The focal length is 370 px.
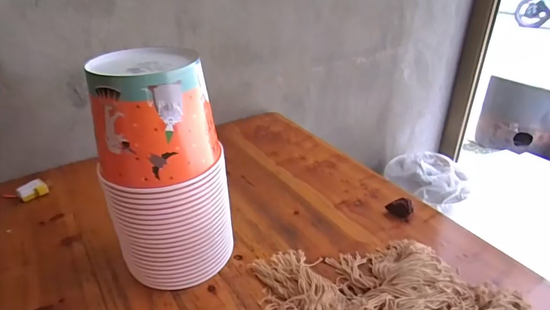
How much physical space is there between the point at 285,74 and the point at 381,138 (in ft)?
1.773

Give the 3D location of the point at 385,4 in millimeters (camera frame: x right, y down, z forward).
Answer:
(331, -452, 1116)

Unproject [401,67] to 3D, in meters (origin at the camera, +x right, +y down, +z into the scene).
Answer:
(0.434, -0.299, 1.274)

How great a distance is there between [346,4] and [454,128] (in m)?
0.796

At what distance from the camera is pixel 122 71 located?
435mm

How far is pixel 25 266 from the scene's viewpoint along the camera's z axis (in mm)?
569

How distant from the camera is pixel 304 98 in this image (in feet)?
3.511

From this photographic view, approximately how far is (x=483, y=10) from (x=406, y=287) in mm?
1208

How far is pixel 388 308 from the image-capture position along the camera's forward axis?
0.438m

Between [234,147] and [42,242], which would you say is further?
[234,147]

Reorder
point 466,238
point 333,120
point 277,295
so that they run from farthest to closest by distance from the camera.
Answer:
1. point 333,120
2. point 466,238
3. point 277,295

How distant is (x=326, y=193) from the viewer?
70.9 cm

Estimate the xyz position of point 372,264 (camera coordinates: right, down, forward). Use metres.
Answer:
(0.144, 0.161, 0.545)

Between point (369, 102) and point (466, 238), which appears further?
point (369, 102)

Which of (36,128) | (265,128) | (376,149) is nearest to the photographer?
(36,128)

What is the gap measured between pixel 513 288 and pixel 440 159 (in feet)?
2.723

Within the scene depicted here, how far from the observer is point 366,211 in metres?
0.655

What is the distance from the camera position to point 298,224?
2.056 feet

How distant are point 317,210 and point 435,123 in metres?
1.076

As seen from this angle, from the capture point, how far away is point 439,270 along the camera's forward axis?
0.496 meters

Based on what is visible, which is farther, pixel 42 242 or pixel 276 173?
pixel 276 173

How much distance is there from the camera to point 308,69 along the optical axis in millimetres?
1047

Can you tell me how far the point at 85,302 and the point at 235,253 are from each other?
0.704 ft
